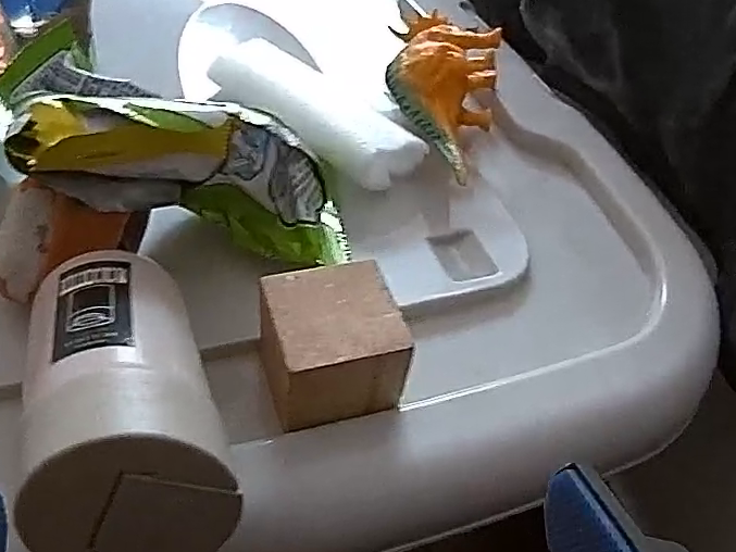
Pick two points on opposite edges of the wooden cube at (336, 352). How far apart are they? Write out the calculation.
Actual size ≈ 4.6 cm
Opposite edges: (320, 267), (350, 418)
Size in the image = √((350 − 320)² + (418 − 267)²) = 154 px
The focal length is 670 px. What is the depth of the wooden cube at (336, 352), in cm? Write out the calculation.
Depth = focal length × actual size ÷ size in the image = 670 × 4.6 ÷ 154 = 20.0 cm
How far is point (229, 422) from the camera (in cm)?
20.4
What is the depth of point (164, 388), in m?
0.140
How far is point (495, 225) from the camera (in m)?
0.264
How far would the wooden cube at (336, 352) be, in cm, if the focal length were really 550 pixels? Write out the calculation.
Depth = focal length × actual size ÷ size in the image = 550 × 4.6 ÷ 154 = 16.4 cm
